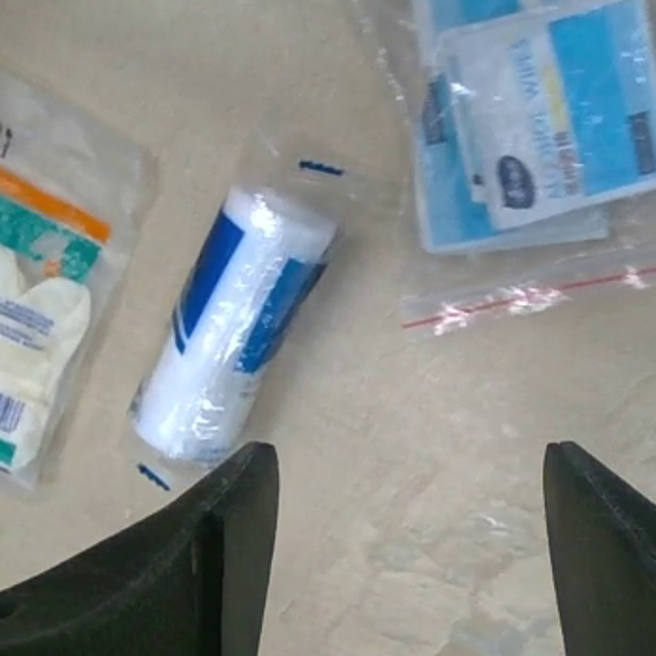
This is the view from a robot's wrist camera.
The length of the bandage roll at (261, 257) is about three inches.
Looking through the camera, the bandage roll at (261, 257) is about nine inches away.
